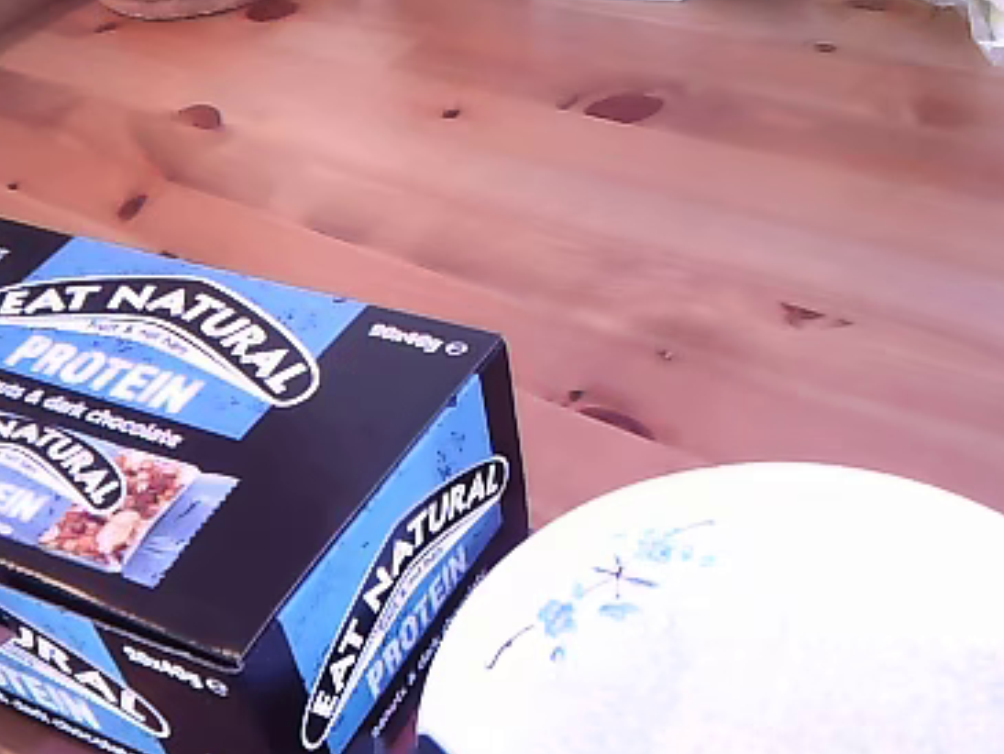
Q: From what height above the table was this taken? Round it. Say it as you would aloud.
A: thirty-two centimetres
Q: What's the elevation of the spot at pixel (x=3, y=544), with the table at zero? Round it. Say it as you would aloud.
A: nine centimetres
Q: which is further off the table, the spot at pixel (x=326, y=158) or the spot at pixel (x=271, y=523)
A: the spot at pixel (x=271, y=523)
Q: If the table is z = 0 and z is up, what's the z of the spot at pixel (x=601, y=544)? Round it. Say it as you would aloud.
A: three centimetres
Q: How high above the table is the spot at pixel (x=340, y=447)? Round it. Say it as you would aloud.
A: nine centimetres
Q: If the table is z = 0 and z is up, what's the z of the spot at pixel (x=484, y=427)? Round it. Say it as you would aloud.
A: seven centimetres
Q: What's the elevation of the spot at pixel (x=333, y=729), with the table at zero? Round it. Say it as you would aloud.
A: four centimetres
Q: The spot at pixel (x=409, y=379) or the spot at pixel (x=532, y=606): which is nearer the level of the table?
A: the spot at pixel (x=532, y=606)
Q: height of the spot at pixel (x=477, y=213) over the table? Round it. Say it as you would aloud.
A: zero centimetres
